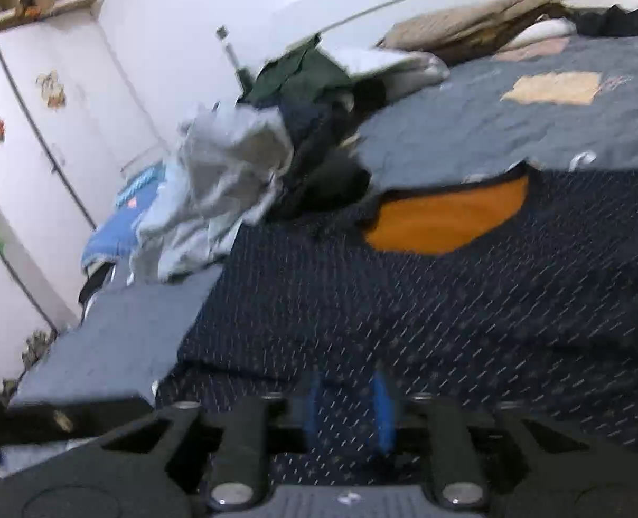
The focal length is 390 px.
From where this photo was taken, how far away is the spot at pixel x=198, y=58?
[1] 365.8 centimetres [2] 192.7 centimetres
[2]

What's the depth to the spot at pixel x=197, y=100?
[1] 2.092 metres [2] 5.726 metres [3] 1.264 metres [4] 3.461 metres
[1]

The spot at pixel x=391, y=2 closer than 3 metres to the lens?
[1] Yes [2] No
[1]

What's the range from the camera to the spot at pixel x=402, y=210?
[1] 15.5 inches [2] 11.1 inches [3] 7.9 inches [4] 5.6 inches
[1]

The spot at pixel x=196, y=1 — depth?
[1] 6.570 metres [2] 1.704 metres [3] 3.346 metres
[2]

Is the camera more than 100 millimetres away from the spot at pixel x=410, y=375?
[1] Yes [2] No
[1]

